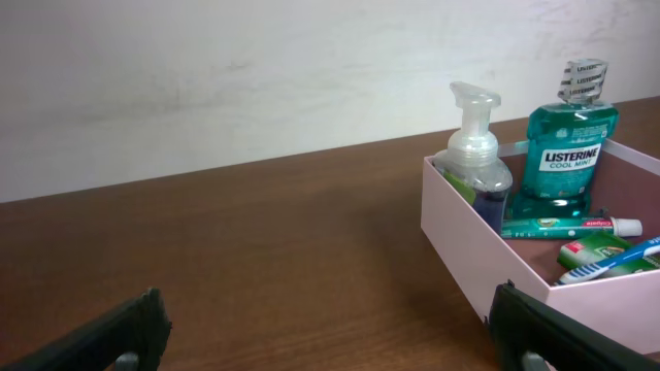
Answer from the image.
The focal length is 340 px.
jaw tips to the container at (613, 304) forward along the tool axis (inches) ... 3.1
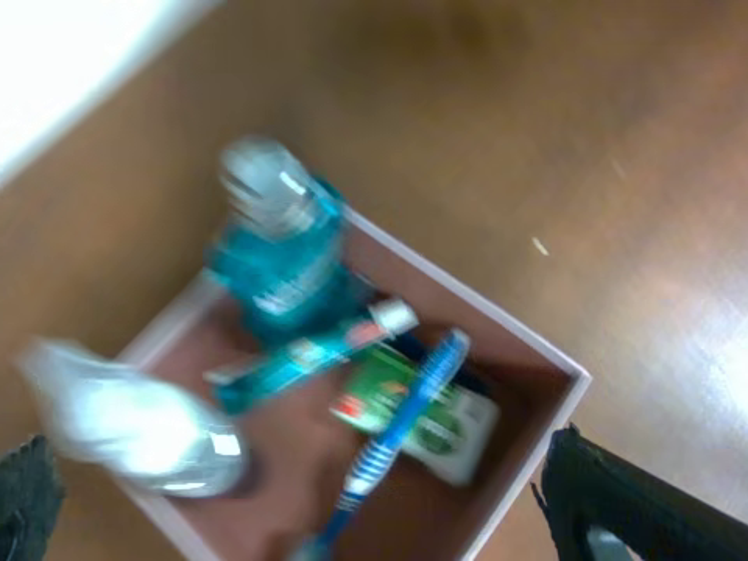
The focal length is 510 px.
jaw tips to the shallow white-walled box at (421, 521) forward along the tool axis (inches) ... 5.8
